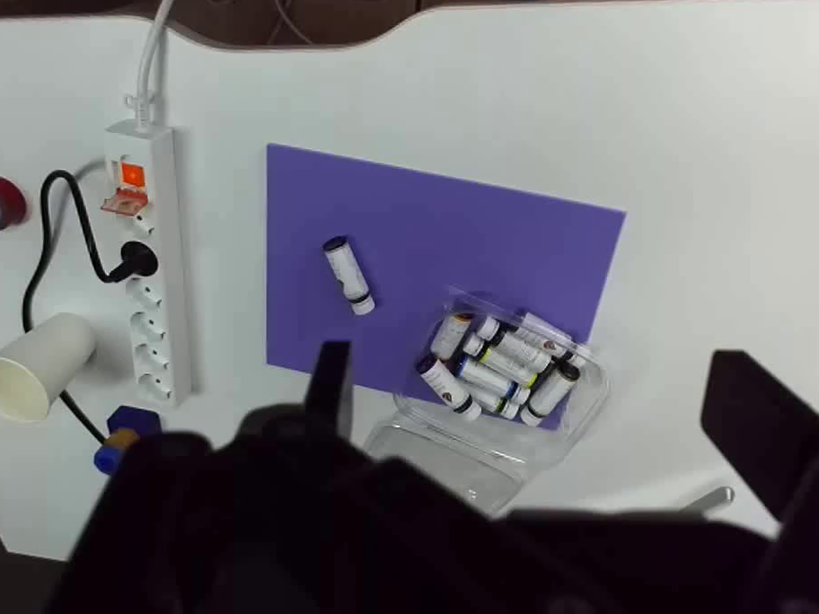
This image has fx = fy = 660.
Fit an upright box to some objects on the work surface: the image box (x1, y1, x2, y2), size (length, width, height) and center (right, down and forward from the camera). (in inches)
1. white power strip: [105, 119, 192, 408], [13.0, 2.3, 1.5], [-10.5, -1.4, 27.2] in

